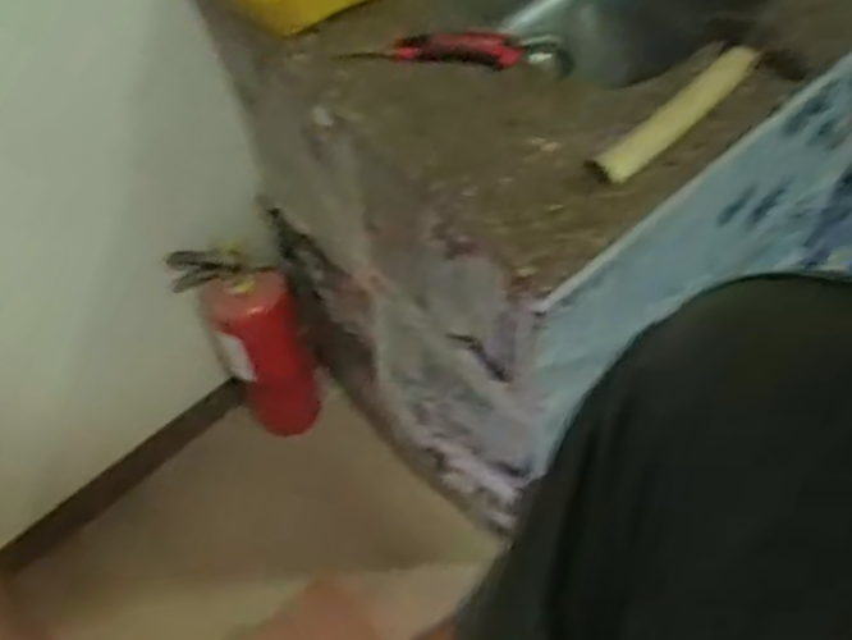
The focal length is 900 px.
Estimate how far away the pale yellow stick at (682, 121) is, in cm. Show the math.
Endpoints: (604, 175), (757, 50)
Physical span ≈ 19.5 cm
Span in pixels = √((757 - 604)² + (175 - 50)²) = 198 px
Distance = focal length × physical span / span in pixels = 900 × 19.5 / 198 = 88.6 cm
